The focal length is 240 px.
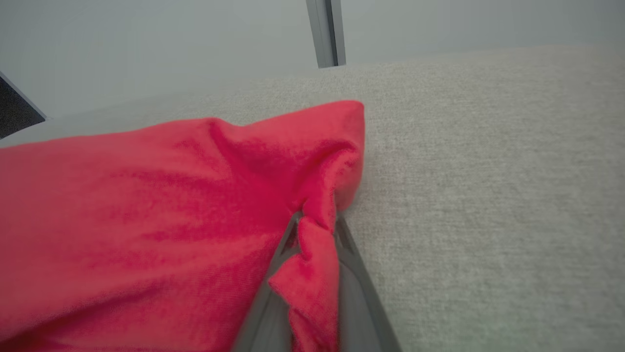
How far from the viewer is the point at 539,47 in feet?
0.61

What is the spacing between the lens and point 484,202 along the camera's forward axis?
0.305 feet

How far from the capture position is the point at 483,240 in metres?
0.08

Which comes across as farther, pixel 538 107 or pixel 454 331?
pixel 538 107

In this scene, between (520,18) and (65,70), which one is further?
(65,70)

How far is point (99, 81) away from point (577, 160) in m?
0.92

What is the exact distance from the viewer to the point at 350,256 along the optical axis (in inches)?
2.90

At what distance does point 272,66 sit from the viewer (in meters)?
0.54

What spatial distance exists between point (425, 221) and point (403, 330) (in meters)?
0.04

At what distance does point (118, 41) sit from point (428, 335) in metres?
0.79

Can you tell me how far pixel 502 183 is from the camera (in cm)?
9.8

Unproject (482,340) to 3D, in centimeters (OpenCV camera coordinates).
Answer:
(4.8, 4.1, 6.5)

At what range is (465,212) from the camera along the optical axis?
9.1 centimetres

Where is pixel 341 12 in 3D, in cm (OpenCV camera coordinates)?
(5.4, -34.3, 44.5)

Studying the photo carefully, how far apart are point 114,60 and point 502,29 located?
851mm

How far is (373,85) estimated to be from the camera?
0.592 ft

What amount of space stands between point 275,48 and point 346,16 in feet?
0.52

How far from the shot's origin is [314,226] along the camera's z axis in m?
0.08

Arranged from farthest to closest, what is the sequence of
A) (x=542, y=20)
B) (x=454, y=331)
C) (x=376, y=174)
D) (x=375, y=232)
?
(x=542, y=20) → (x=376, y=174) → (x=375, y=232) → (x=454, y=331)

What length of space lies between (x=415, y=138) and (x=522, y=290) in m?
0.08

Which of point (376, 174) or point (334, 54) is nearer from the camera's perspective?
point (376, 174)

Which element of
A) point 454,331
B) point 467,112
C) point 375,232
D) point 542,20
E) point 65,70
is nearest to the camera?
point 454,331

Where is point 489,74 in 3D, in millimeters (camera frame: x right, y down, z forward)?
(124, -85, 165)
